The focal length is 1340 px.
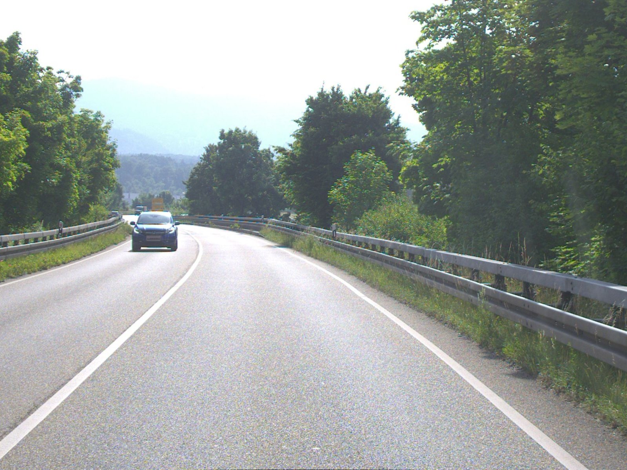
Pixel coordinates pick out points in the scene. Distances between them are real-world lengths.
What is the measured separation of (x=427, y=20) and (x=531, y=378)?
675 inches

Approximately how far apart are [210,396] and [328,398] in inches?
41.2

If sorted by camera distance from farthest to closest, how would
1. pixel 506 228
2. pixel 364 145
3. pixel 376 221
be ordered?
pixel 364 145 → pixel 376 221 → pixel 506 228

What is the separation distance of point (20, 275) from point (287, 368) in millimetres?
17995

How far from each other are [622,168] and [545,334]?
96.9 inches

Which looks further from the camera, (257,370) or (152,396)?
(257,370)

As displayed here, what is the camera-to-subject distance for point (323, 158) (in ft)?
220

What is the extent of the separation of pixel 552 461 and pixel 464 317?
9.67 m

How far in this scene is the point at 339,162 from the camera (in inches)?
2653

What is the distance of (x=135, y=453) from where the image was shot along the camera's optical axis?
30.2 ft

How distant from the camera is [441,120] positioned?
3558cm

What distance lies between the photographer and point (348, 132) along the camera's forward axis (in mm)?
66792

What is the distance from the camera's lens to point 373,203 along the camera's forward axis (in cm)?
5789

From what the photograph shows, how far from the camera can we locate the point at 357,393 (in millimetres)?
12227

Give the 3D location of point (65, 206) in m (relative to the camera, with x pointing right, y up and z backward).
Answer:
(-10.99, 1.26, -59.48)

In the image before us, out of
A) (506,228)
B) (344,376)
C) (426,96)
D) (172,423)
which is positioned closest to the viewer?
(172,423)

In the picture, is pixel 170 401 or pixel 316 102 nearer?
pixel 170 401

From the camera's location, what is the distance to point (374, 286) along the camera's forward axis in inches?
1174

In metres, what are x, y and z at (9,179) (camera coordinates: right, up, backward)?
(-9.23, 1.69, -40.73)

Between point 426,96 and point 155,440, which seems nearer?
point 155,440

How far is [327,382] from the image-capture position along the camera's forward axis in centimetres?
1294

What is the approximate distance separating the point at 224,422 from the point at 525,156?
1769 cm

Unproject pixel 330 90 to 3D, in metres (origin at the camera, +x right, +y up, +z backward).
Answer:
(0.89, 7.30, -68.43)
